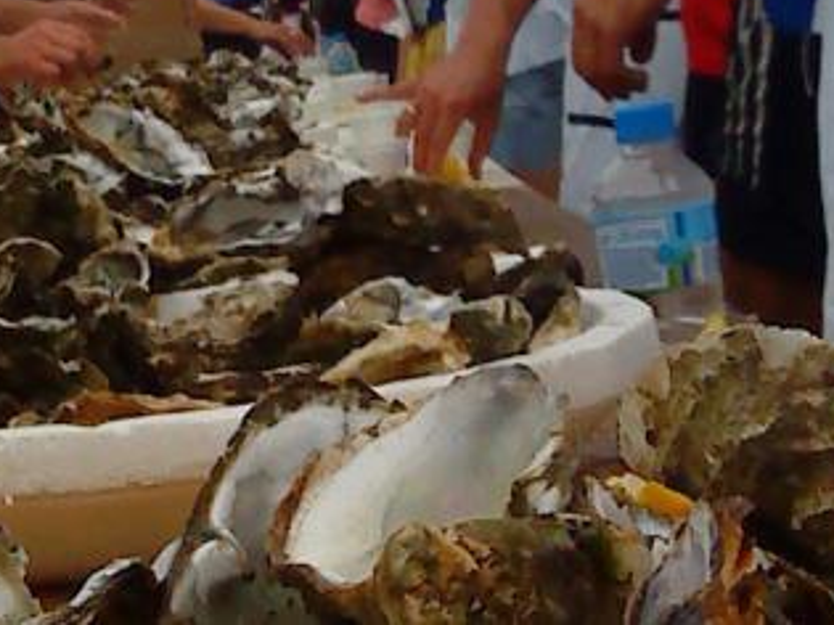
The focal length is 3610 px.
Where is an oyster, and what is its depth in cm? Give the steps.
Pixel: (414, 475)
Edge pixels: (276, 562), (549, 393)
Span in the image = √((549 - 276)² + (562 - 393)²) = 321 px
Physical span ≈ 9.8 cm
Distance from the camera = focal length × physical span / span in the image = 3610 × 9.8 / 321 = 110.2 cm
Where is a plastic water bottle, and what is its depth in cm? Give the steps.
Pixel: (657, 221)
Edge pixels: (628, 101), (684, 337)
Span in the image = √((684 - 628)² + (337 - 101)²) = 243 px
Physical span ≈ 17.8 cm
Distance from the camera = focal length × physical span / span in the image = 3610 × 17.8 / 243 = 264.4 cm
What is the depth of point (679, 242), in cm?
259.4
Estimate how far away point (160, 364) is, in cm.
151.3
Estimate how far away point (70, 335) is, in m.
1.49
